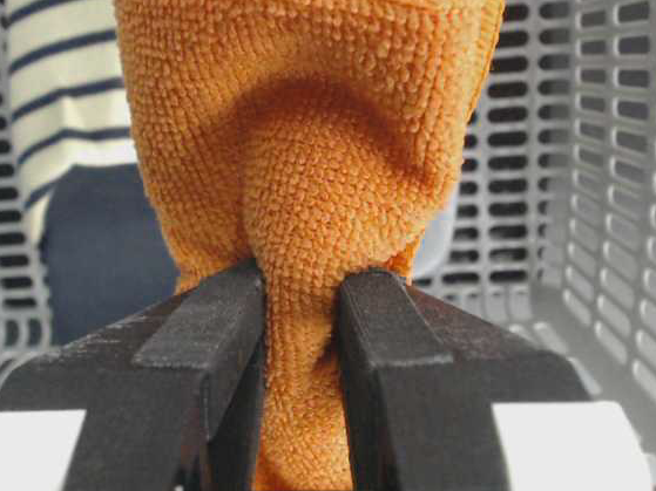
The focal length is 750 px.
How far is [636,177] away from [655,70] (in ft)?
0.190

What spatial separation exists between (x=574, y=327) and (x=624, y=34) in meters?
0.172

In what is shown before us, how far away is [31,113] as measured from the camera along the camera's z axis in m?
0.338

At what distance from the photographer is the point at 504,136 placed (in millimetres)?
466

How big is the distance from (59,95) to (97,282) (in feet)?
0.332

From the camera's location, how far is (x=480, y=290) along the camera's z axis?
1.571ft

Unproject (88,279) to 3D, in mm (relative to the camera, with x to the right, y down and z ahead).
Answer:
(-123, 17, 382)

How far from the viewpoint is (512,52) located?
1.449 ft

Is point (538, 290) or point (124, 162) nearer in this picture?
point (124, 162)

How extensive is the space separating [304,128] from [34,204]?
25.3 cm

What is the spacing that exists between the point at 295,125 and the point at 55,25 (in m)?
0.233

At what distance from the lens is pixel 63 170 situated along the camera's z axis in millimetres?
329

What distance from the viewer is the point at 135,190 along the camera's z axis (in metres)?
0.373

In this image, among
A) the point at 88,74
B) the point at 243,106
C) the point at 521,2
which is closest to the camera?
the point at 243,106

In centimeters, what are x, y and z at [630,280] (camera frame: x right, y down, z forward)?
(15.2, 1.8, 37.6)

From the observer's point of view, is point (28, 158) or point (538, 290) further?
point (538, 290)

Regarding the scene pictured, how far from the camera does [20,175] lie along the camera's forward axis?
1.147 ft

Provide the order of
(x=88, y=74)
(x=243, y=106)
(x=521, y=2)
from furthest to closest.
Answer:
(x=521, y=2)
(x=88, y=74)
(x=243, y=106)

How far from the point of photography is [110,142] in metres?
0.322

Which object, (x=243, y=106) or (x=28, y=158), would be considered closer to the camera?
(x=243, y=106)

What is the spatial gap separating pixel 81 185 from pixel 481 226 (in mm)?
243

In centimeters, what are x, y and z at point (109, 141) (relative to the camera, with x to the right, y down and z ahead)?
(-9.5, -4.5, 32.2)

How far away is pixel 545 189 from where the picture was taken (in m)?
0.466
